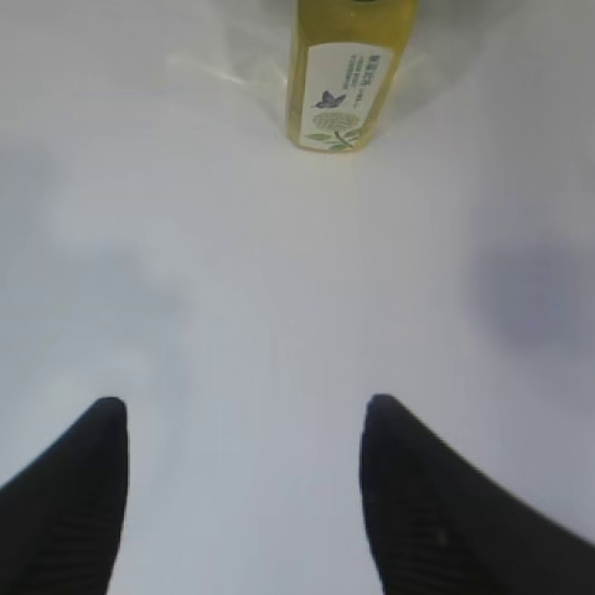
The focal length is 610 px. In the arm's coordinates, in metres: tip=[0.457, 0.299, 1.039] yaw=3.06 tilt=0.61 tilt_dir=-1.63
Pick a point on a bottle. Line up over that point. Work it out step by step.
Bottle: pixel (347, 76)
Going straight down, the gripper lands at: (244, 433)
Gap right in the picture ≈ 0.056 m
Gap up in the picture ≈ 0.190 m
Picture right, in the arm's axes = (cos(yaw), sin(yaw)) = (cos(3.06), sin(3.06)) = (-0.997, 0.082)
Picture up, in the arm's axes = (-sin(yaw), cos(yaw)) = (-0.082, -0.997)
Move = gap right × picture right + gap up × picture up = 0.056 × (-0.997, 0.082) + 0.190 × (-0.082, -0.997) = (-0.071, -0.185) m
New position = tip + move = (0.457, 0.299) + (-0.071, -0.185) = (0.386, 0.114) m
Distance to move = √((-0.071)² + (-0.185)²) = 0.198 m
Lined up before moving (within 0.02 m)? 0.198 ≥ 0.02, so no
